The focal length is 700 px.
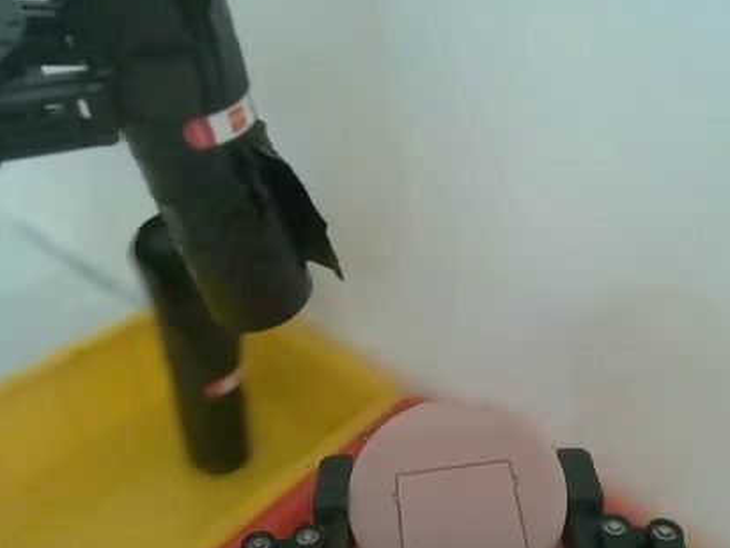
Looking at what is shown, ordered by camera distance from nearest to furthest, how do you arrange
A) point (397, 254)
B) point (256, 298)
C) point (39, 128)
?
point (39, 128) < point (256, 298) < point (397, 254)

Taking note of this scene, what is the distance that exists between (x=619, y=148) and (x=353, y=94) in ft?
0.47

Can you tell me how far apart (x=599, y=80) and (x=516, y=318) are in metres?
0.13

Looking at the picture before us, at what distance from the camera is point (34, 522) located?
39.1cm

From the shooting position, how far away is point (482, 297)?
14.19 inches

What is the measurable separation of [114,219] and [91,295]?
6.5cm

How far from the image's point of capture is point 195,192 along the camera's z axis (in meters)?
0.24

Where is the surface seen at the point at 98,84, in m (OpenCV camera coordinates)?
(-0.078, -0.056, 0.218)

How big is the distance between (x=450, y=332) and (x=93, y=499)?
227 mm

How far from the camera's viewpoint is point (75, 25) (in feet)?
0.69

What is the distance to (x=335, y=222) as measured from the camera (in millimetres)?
410

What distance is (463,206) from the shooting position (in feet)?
1.14

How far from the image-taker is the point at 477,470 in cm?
15.2

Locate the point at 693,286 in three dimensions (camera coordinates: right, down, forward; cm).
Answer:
(13.9, 0.5, 28.3)

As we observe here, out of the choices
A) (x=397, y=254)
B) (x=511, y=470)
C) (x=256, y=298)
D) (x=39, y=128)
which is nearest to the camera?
(x=511, y=470)

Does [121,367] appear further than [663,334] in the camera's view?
Yes

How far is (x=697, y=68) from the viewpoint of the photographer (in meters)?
0.25

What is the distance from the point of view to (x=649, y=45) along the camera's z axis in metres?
0.26

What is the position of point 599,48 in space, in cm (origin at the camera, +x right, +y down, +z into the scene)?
(9.2, -8.8, 27.1)

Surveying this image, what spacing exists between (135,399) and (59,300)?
0.510 ft

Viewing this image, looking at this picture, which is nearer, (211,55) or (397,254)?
(211,55)

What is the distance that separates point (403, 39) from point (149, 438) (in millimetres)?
285

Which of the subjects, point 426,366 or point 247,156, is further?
point 426,366
